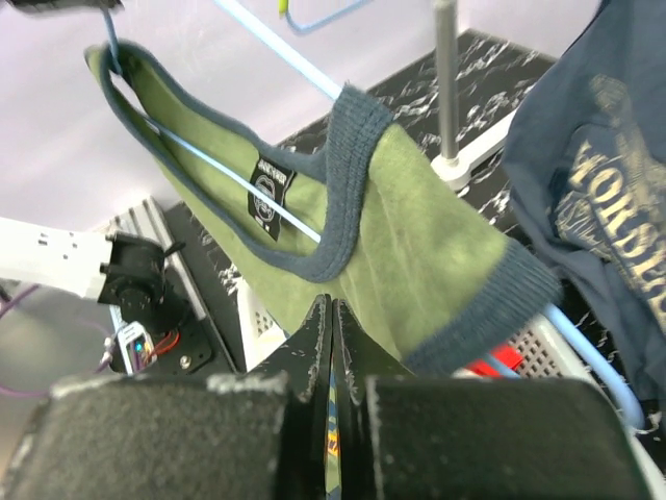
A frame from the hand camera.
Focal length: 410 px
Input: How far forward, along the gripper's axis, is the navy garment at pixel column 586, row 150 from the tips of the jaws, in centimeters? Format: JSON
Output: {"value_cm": 27.9}
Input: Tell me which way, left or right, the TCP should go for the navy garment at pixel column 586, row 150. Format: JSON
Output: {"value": "right"}
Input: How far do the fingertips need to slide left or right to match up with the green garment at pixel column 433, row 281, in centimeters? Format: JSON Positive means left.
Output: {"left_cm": -2.7}
